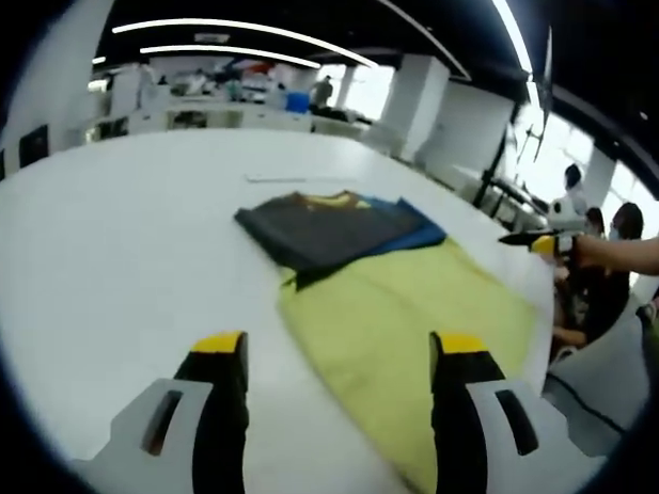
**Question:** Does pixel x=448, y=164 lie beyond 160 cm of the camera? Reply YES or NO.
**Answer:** YES

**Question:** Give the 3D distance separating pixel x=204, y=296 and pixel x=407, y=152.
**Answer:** Roughly 442.0 cm in a straight line.

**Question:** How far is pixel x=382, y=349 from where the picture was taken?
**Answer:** Roughly 18.4 cm.

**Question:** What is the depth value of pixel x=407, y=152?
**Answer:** Pixel x=407, y=152 sits about 387.0 cm away.

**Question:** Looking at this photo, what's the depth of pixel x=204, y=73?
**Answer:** I'd say 360.9 cm.

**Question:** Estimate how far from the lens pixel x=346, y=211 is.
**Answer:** 37.8 cm or so.

